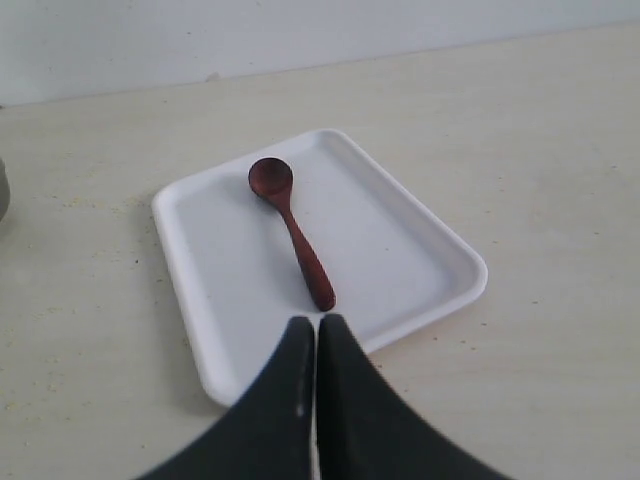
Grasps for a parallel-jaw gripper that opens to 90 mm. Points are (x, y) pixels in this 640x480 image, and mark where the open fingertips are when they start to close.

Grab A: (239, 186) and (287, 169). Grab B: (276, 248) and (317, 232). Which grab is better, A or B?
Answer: B

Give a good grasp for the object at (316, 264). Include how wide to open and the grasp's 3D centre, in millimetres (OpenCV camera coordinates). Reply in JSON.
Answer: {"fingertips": [[275, 237], [312, 226]], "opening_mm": 31, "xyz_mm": [-20, 10, 402]}

